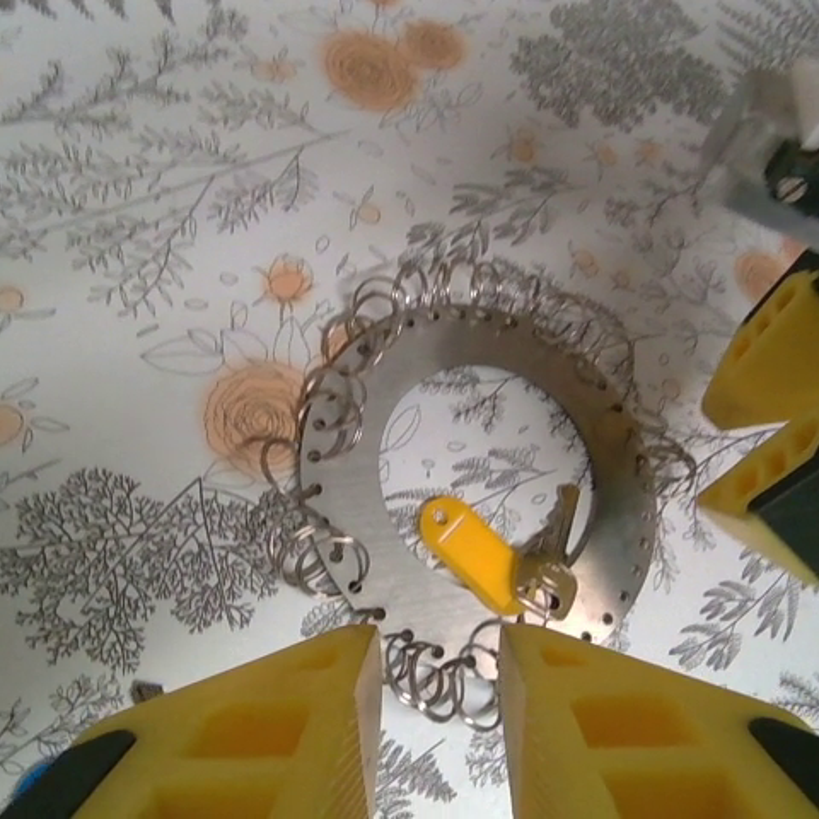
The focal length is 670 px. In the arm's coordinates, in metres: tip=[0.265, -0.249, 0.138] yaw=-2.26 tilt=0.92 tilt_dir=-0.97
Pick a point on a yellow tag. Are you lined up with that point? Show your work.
Yellow tag: at (471, 545)
Going straight down, the gripper lands at: (304, 682)
Error right in the image: about 0.053 m
Error up in the image: about 0.044 m
Image right, in the arm's axes = (cos(yaw), sin(yaw)) = (cos(-2.26), sin(-2.26)) = (-0.636, -0.772)
Image up, in the arm's axes = (-sin(yaw), cos(yaw)) = (0.772, -0.636)
Move = error right * image right + error up * image up = 0.053 * (-0.636, -0.772) + 0.044 * (0.772, -0.636) = (0.000, -0.069) m
New position = tip + move = (0.265, -0.249) + (0.000, -0.069) = (0.265, -0.318) m
Length of the move = sqrt(0.000^2 + (-0.069)^2) = 0.069 m
Lined up (within 0.02 m)? 0.069 >= 0.02, so no
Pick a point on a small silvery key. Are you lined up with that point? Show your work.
Small silvery key: at (555, 550)
Going straight down, the gripper lands at: (304, 682)
Error right in the image: about 0.087 m
Error up in the image: about 0.045 m
Image right, in the arm's axes = (cos(yaw), sin(yaw)) = (cos(-2.26), sin(-2.26)) = (-0.636, -0.772)
Image up, in the arm's axes = (-sin(yaw), cos(yaw)) = (0.772, -0.636)
Move = error right * image right + error up * image up = 0.087 * (-0.636, -0.772) + 0.045 * (0.772, -0.636) = (-0.021, -0.096) m
New position = tip + move = (0.265, -0.249) + (-0.021, -0.096) = (0.244, -0.345) m
Length of the move = sqrt((-0.021)^2 + (-0.096)^2) = 0.098 m
Lined up (within 0.02 m)? 0.098 >= 0.02, so no
